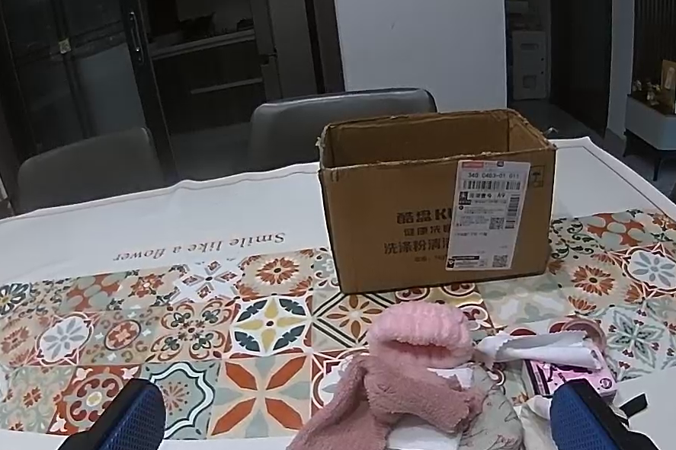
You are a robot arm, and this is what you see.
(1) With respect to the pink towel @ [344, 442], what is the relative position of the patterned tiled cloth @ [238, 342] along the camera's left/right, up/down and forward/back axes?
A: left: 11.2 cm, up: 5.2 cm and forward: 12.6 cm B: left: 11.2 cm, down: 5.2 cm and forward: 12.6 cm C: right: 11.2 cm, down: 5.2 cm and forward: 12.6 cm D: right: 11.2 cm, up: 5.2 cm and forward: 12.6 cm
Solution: A
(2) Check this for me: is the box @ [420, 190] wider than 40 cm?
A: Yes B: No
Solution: B
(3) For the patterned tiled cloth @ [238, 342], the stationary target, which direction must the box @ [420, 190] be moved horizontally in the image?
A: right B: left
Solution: B
